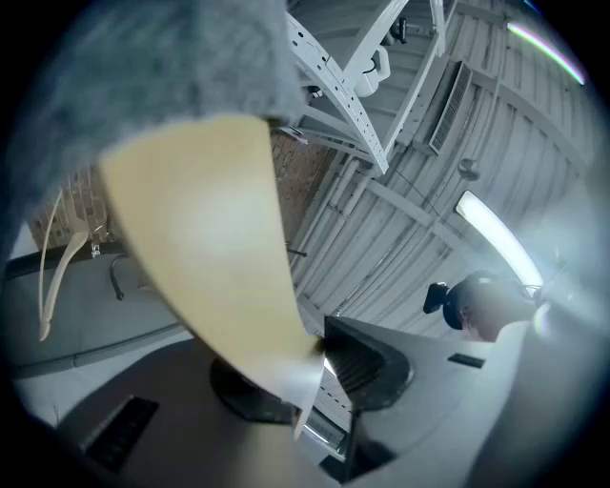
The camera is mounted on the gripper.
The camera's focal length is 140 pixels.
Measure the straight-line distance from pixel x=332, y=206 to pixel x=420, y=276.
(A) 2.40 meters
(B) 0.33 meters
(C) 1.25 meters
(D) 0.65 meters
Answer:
(C) 1.25 meters
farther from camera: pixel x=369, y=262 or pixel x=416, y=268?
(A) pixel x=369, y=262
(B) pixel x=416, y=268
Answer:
(A) pixel x=369, y=262
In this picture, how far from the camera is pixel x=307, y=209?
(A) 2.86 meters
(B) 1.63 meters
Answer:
(B) 1.63 meters
